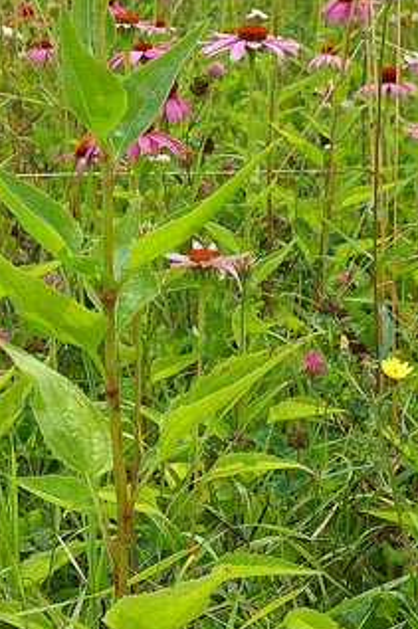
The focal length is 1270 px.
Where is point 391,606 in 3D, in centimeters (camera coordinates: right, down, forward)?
(16, 25, 110)

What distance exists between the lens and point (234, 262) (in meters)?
1.29

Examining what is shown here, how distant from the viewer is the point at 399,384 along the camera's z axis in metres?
1.37

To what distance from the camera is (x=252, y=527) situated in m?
1.10

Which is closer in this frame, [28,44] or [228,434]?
[228,434]

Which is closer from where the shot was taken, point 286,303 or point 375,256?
point 375,256

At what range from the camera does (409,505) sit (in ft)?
3.85

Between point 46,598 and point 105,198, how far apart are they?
47 cm

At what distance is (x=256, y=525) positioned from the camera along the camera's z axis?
108cm

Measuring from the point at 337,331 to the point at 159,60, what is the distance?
2.97 ft

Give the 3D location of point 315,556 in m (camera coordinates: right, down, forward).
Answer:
(0.10, 0.22, 1.17)

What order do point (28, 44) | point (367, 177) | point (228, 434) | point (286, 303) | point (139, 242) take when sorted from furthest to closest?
point (28, 44), point (367, 177), point (286, 303), point (228, 434), point (139, 242)

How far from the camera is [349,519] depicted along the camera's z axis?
1249mm

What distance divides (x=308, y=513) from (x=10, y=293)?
66cm

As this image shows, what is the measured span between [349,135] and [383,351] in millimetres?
744

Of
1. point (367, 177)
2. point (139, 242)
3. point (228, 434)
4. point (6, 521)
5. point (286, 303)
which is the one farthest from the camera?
point (367, 177)

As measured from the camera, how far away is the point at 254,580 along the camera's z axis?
3.66 feet

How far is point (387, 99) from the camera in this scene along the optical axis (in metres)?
2.13

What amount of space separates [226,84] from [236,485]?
106 centimetres

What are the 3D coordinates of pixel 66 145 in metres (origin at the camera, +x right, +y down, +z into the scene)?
(-0.22, -0.26, 1.98)

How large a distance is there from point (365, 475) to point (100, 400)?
0.97 ft

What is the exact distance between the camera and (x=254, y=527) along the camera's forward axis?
3.57ft

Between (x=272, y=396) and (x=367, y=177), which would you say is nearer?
(x=272, y=396)
